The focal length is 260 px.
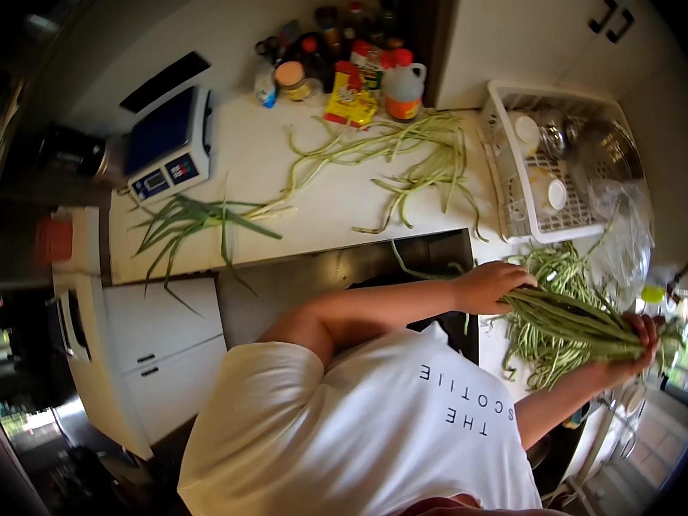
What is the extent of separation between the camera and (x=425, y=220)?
1.892 ft

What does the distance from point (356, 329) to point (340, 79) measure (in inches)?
22.43

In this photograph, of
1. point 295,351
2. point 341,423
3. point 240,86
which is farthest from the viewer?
point 240,86

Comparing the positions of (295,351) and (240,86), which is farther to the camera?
(240,86)

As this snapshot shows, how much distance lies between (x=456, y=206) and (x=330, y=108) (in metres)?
0.39

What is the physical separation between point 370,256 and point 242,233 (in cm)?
82.1

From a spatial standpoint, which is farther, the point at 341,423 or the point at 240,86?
the point at 240,86

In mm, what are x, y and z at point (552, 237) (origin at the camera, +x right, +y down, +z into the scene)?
(399, -36, 386)

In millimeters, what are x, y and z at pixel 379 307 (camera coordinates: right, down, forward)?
(49, 69, 363)

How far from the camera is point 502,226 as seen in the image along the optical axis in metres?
0.54

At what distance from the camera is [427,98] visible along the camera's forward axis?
51.5 cm

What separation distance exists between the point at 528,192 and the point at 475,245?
0.608 ft

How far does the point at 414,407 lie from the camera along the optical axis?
20.3 centimetres

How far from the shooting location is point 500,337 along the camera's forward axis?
541 mm

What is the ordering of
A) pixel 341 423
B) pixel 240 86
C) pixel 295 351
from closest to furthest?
1. pixel 341 423
2. pixel 295 351
3. pixel 240 86

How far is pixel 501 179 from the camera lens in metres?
0.51

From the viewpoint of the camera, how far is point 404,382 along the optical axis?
0.22 meters

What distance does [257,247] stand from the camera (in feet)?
2.11

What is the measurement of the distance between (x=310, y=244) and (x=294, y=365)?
0.41 m

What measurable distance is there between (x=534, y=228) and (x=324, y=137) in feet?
1.71

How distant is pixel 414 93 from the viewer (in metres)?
0.47

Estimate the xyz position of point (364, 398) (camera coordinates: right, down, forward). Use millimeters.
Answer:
(18, 116, 196)
